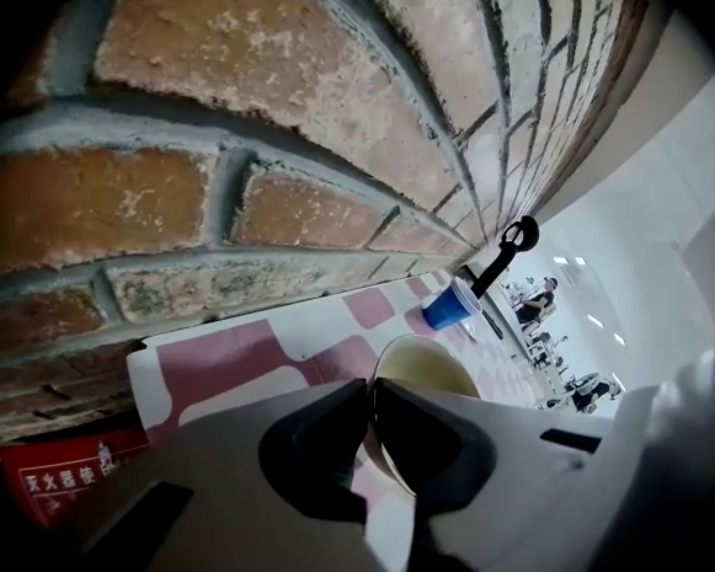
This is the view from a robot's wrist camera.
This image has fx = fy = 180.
the spot at (428, 254) depth: 34 cm
sensor-to-spot at (481, 148) distance: 13 cm
distance camera to the spot at (387, 303): 28 cm
est. distance the spot at (387, 303) to the spot at (213, 337): 22 cm
the spot at (271, 257) or the spot at (309, 270) nearer camera: the spot at (271, 257)
farther from viewpoint the spot at (213, 337) vs the spot at (298, 375): the spot at (298, 375)
